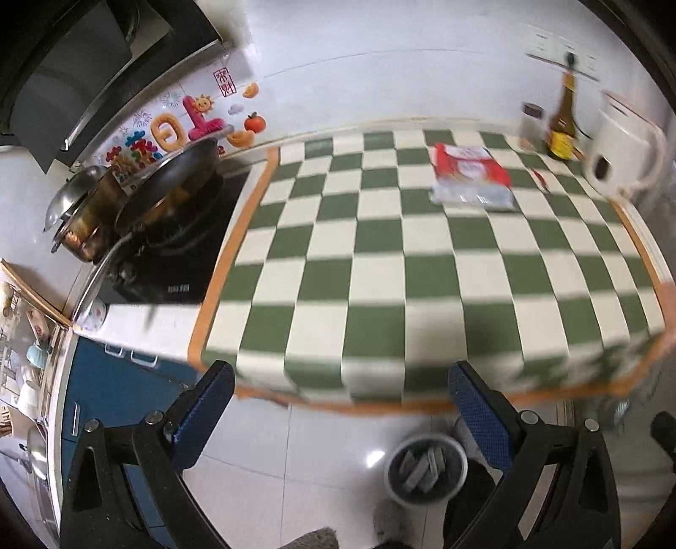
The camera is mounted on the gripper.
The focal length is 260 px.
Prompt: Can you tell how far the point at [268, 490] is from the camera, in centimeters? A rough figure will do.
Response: ~83 centimeters

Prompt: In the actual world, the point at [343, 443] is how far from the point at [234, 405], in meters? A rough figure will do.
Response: ~0.56 meters

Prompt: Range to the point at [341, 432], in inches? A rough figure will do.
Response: ~37 inches

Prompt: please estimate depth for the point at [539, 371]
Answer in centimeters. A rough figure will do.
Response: ~25 centimeters

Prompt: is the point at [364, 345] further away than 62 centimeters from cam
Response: no

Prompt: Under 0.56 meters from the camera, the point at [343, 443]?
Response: no

